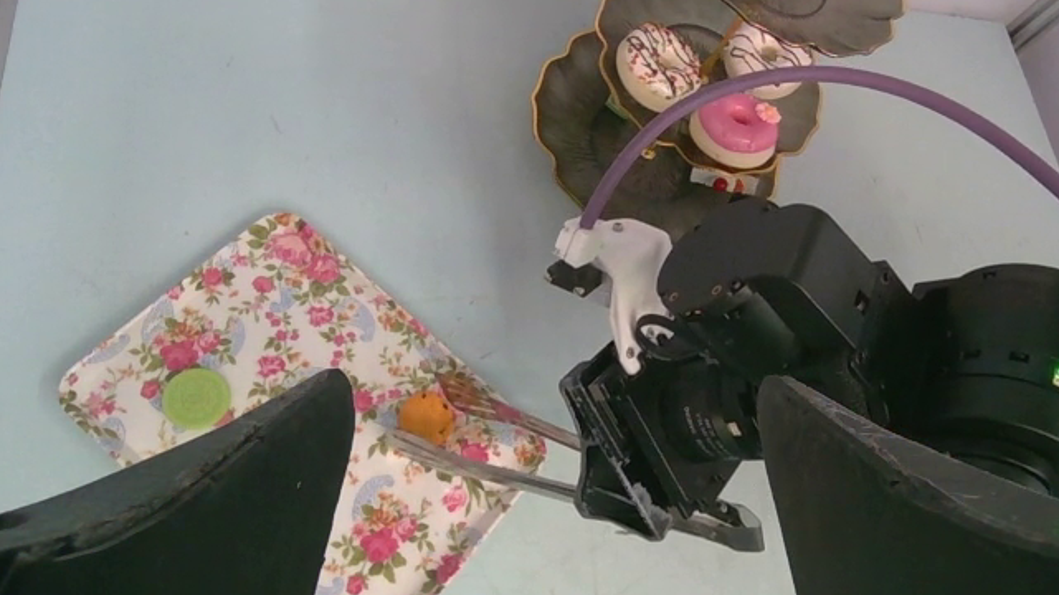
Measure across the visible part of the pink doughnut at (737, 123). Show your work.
True size ≈ 6.6 cm
Edge pixels: (691, 131), (777, 131)
Size in the image = 777 − 691 = 86 px
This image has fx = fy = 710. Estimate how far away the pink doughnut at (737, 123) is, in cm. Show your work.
Distance = focal length × true size / size in the image = 710 × 6.6 / 86 = 54.5 cm
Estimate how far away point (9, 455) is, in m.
0.47
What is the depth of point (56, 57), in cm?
57.7
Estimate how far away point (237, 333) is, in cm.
53.6
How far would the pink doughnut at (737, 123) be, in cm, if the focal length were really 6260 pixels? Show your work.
Distance = focal length × true size / size in the image = 6260 × 6.6 / 86 = 480.4 cm
